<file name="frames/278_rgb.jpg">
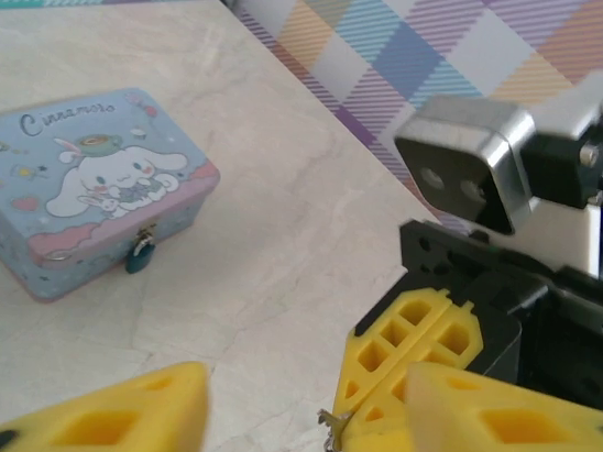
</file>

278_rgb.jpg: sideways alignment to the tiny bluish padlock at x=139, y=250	0.142 meters to the left.
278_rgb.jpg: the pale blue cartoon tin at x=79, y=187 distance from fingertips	0.297 meters.
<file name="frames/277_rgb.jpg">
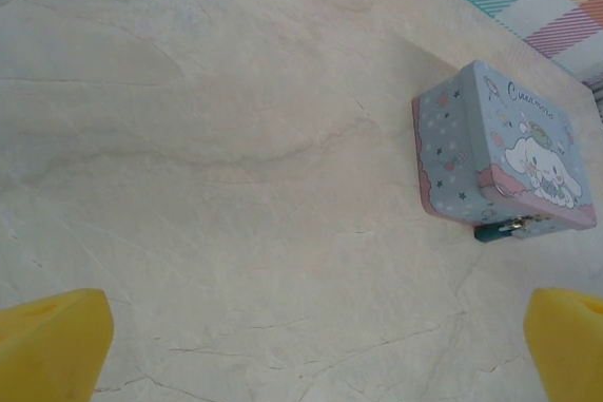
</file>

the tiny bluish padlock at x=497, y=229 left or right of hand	Right.
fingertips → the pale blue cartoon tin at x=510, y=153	0.302 meters.
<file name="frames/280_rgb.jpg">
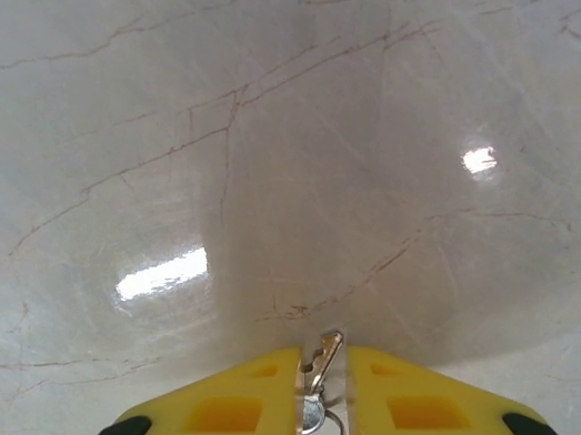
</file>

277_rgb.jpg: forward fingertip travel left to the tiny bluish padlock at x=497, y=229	0.248 meters.
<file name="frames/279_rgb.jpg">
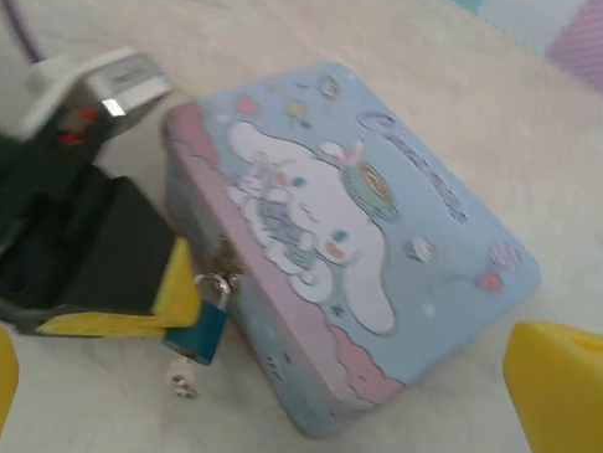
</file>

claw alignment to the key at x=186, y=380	0.033 meters to the left and 0.122 meters down.
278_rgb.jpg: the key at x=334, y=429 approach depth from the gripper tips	0.032 meters.
